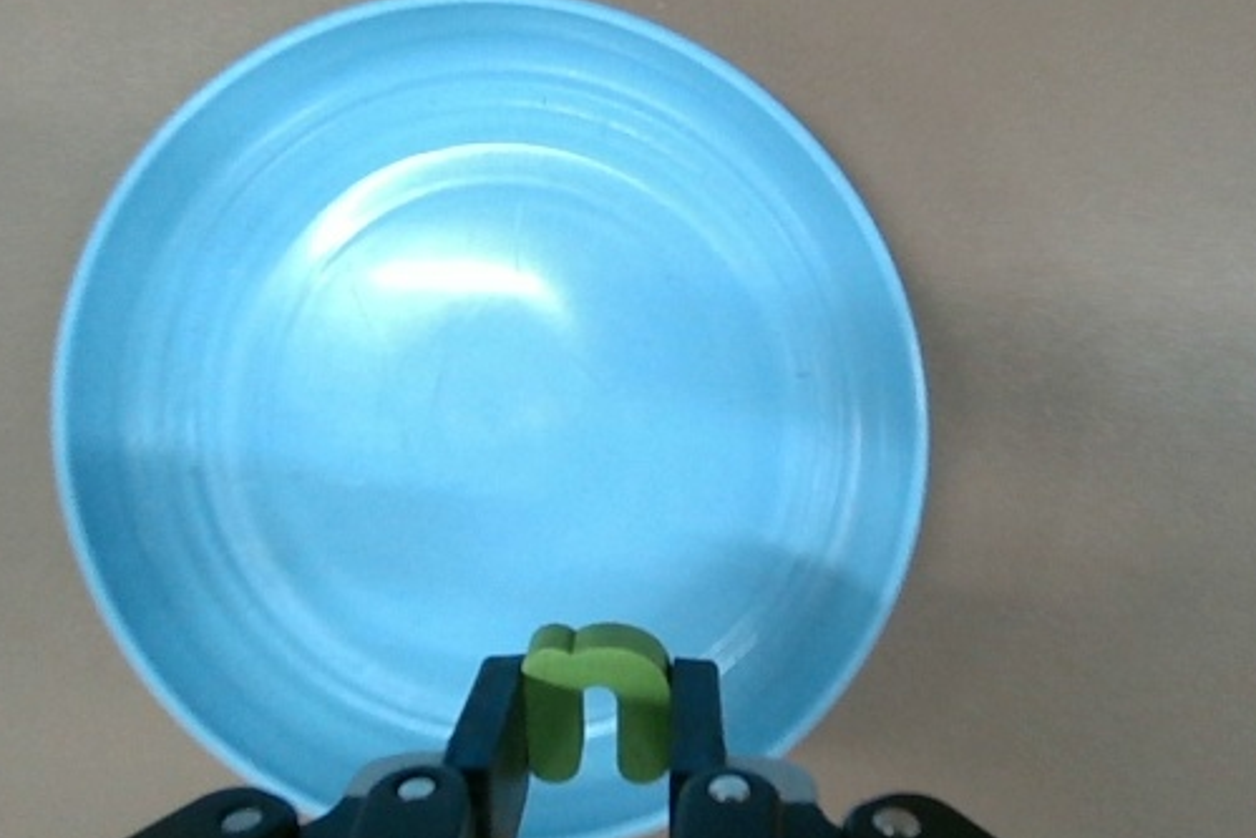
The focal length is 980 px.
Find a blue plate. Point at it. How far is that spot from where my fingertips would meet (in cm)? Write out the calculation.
Where the fingertips would meet: pixel (596, 752), depth ~ 16.4 cm
Blue plate: pixel (484, 323), depth ~ 23.5 cm
Forward = object depth - fingertip depth = 23.5 - 16.4 = 7.1 cm
Right of the fingertips ~ -3.1 cm
Down from the fingertips ~ -7.7 cm
Distance = sqrt(forward**2 + right**2 + down**2) = sqrt(7.1**2 + (-3.1)**2 + (-7.7)**2) = 10.9 cm
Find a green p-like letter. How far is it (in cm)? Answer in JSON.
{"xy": [617, 660], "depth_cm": 14.5}
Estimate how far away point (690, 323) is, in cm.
23.4
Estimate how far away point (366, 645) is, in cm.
24.4
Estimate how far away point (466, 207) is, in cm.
23.1
